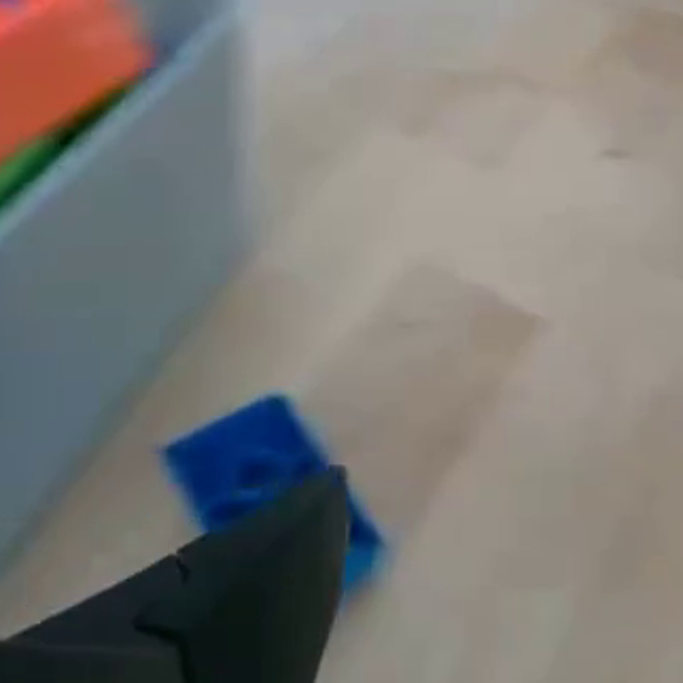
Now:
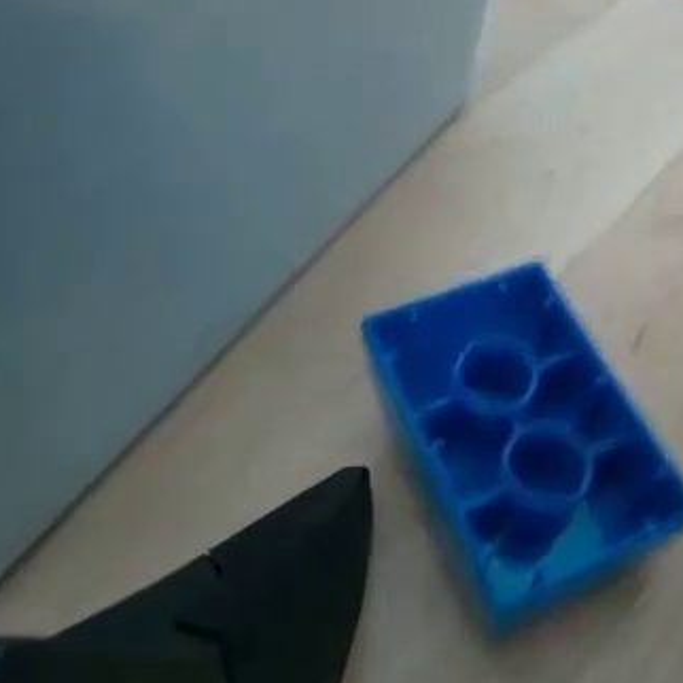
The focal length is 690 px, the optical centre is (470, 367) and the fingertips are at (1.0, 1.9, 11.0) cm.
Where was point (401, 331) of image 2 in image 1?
[190, 456]
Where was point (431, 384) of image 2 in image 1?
[213, 490]
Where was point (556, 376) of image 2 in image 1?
[300, 468]
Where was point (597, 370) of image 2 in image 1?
[322, 462]
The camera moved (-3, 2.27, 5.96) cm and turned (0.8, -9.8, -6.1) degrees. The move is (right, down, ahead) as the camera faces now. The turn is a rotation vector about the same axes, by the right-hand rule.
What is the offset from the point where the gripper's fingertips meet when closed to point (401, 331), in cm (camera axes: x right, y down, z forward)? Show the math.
In image 1: (190, 456)
Lens distortion: small
With the camera's turn undone = (190, 456) rotated by (-0.8, 9.8, 6.1) degrees = (311, 438)
Parallax in y = 438 - 331 = 107 px
Pixels from centre = 438 - 367 = 71 px
Depth = (focal length * move down - pixels from centre * move ahead) / parallax = (690 * 2.27 - 71 * 5.96) / 107 = (1566.3 - 423.16) / 107 = 1143.14 / 107 = 10.7 cm
Right of the camera = (x - centre x) * depth / focal length = (401 - 470) * 10.7 / 690 = -1.1 cm
Down from the camera = (y - centre y) * depth / focal length = (331 - 367) * 10.7 / 690 = -0.6 cm
Offset = (right, down, depth) - fingertips = (-1.1, -0.6, 10.7) - (1.0, 1.9, 11.0) = (-2.1, -2.5, -0.3) cm
If I closed now, would that point be between the fingertips? no
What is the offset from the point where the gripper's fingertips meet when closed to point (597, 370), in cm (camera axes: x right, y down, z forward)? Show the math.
In image 1: (322, 462)
Lens distortion: small
With the camera's turn undone = (322, 462) rotated by (-0.8, 9.8, 6.1) degrees = (432, 460)
Parallax in x = 432 - 597 = -165 px
Pixels from centre = 432 - 470 = -38 px
Depth = (focal length * move right - pixels from centre * move ahead) / parallax = (690 * (-3) - (-38) * 5.96) / (-165) = (-2070 - (-226.48)) / (-165) = -1843.52 / (-165) = 11.2 cm
Right of the camera = (x - centre x) * depth / focal length = (597 - 470) * 11.2 / 690 = 2.1 cm
Down from the camera = (y - centre y) * depth / focal length = (370 - 367) * 11.2 / 690 = 0.0 cm
Offset = (right, down, depth) - fingertips = (2.1, 0.0, 11.2) - (1.0, 1.9, 11.0) = (1.1, -1.9, 0.2) cm
If I closed now, would that point be between the fingertips? maybe
